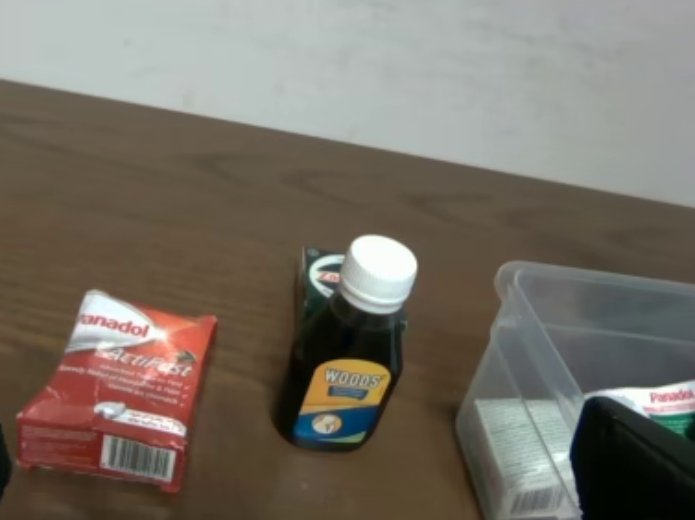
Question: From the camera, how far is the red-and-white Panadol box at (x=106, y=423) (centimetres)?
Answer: Its depth is about 24.5 centimetres.

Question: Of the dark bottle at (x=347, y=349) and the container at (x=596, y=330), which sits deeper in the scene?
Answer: Looks like the container.

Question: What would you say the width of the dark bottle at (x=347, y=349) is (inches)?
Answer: I'd estimate 1.8 inches.

